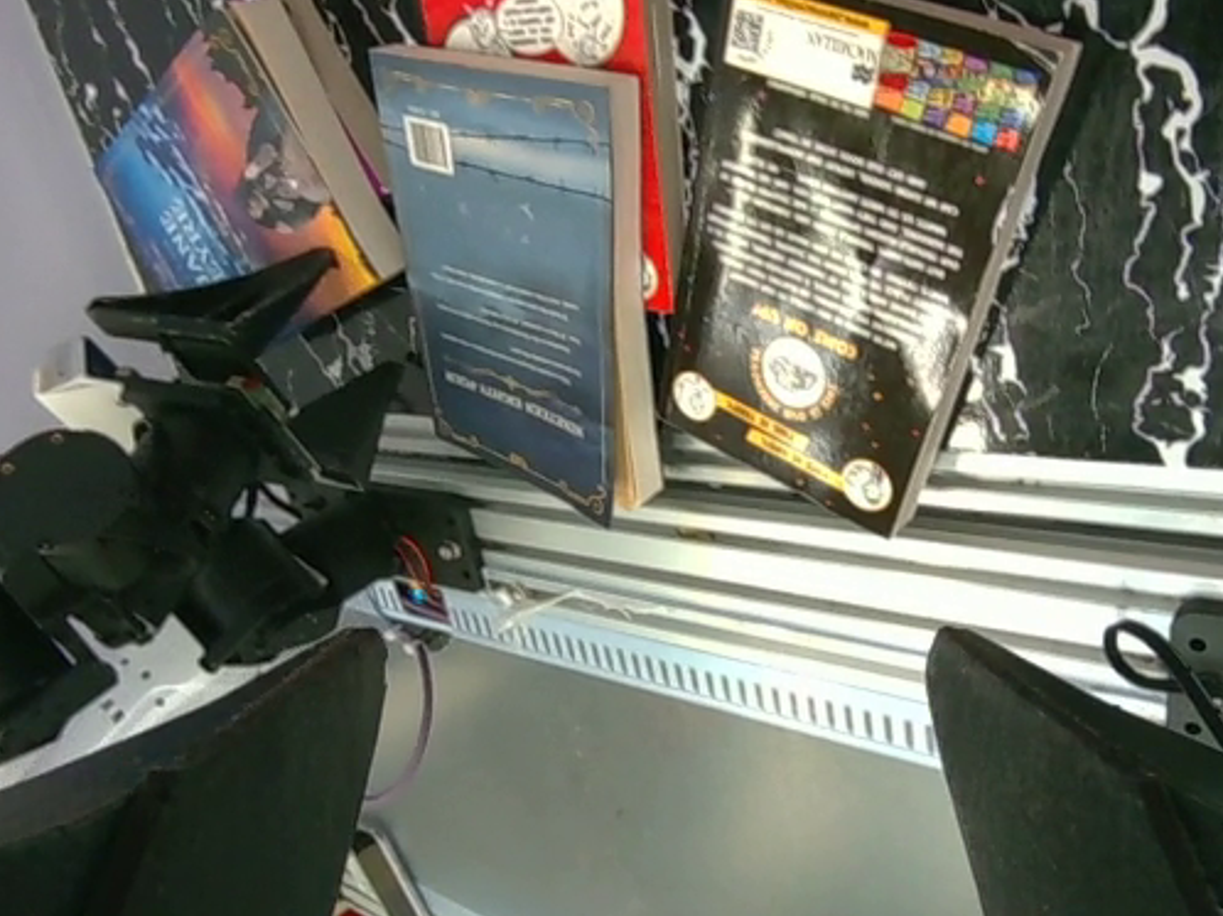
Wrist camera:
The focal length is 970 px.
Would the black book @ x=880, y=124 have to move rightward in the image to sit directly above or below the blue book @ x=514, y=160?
no

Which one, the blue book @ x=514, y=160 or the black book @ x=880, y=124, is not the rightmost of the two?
the blue book

